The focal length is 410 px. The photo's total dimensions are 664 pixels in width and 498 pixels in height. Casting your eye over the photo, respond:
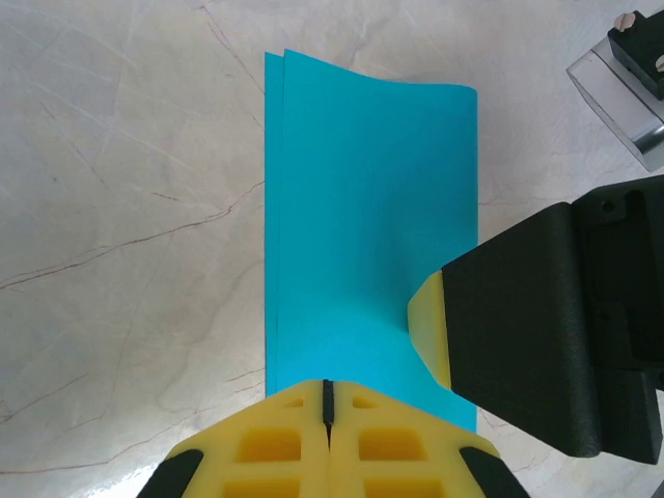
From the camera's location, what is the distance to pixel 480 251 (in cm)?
11.4

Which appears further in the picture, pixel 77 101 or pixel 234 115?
pixel 234 115

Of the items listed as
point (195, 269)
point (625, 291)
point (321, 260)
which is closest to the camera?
point (625, 291)

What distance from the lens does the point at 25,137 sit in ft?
0.307

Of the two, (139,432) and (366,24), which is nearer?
(139,432)

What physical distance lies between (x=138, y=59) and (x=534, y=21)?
0.217 metres

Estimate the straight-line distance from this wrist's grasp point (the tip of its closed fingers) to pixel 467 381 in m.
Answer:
0.045

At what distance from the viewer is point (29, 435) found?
0.095 m

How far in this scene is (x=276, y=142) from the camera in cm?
13.1

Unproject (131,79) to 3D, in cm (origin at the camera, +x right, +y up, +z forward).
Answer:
(-5.1, 4.5, 10.6)

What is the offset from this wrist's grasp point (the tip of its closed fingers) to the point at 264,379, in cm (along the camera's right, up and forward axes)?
(-2.1, -0.6, 3.7)

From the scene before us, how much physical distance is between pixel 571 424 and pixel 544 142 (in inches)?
7.23

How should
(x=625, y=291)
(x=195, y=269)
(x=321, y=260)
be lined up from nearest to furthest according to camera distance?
(x=625, y=291), (x=195, y=269), (x=321, y=260)

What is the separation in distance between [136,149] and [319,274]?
6.8cm

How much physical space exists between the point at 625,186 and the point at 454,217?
9.1 cm

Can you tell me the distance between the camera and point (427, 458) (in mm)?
61

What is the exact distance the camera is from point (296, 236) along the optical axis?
0.136 m

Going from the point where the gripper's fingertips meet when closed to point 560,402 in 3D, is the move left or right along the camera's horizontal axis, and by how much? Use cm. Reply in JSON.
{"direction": "right", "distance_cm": 5.5}

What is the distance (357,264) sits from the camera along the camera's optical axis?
15.1 centimetres

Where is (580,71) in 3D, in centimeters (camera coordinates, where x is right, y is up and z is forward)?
(8.6, 6.0, 13.6)

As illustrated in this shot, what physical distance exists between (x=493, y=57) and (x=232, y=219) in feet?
0.529

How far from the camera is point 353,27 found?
149 mm

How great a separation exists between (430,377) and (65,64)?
0.166 metres

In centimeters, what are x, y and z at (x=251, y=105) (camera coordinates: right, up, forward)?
(-2.3, 4.5, 12.6)

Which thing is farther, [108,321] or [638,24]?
[638,24]

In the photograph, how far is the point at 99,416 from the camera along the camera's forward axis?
103 millimetres

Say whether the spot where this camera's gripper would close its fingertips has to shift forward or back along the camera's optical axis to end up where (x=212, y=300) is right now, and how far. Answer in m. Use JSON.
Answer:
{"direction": "forward", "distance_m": 0.027}
